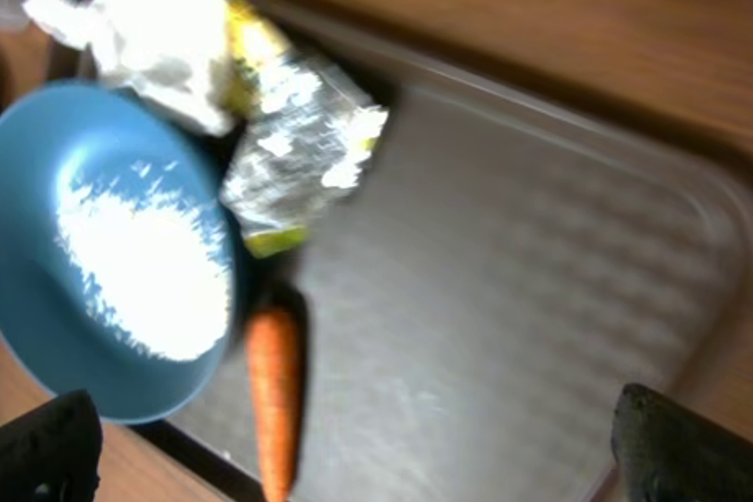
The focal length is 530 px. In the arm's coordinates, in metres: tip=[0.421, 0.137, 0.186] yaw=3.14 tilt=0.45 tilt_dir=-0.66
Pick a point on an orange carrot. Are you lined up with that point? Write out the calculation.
Orange carrot: pixel (274, 349)
Where the gripper would land: (478, 251)
Gap right in the picture ≈ -0.109 m
Gap up in the picture ≈ -0.061 m
Picture right, in the arm's axes = (cos(yaw), sin(yaw)) = (cos(3.14), sin(3.14)) = (-1.000, 0.002)
Picture up, in the arm's axes = (-sin(yaw), cos(yaw)) = (-0.002, -1.000)
Move = gap right * picture right + gap up * picture up = -0.109 * (-1.000, 0.002) + (-0.061) * (-0.002, -1.000) = (0.109, 0.061) m
New position = tip + move = (0.421, 0.137) + (0.109, 0.061) = (0.530, 0.198) m
Length of the move = sqrt(0.109^2 + 0.061^2) = 0.125 m
Lined up (within 0.02 m)? 0.125 >= 0.02, so no
